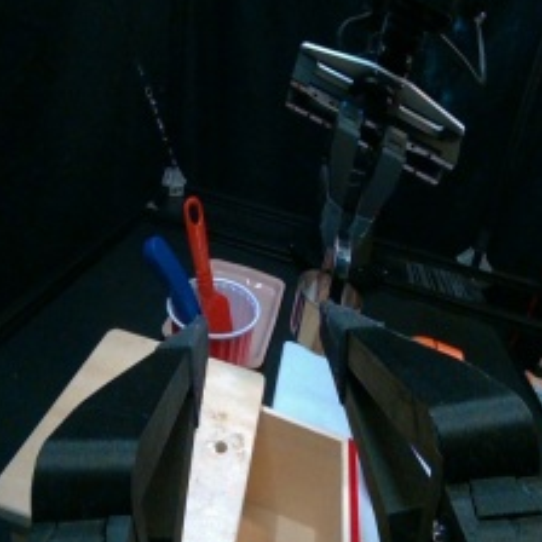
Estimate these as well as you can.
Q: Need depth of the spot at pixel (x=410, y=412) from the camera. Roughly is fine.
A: Seen from the camera, the spot at pixel (x=410, y=412) lies at a depth of 8 centimeters.
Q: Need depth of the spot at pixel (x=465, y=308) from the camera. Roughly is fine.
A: Seen from the camera, the spot at pixel (x=465, y=308) lies at a depth of 71 centimeters.
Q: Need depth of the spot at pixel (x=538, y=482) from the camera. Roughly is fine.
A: Seen from the camera, the spot at pixel (x=538, y=482) lies at a depth of 7 centimeters.
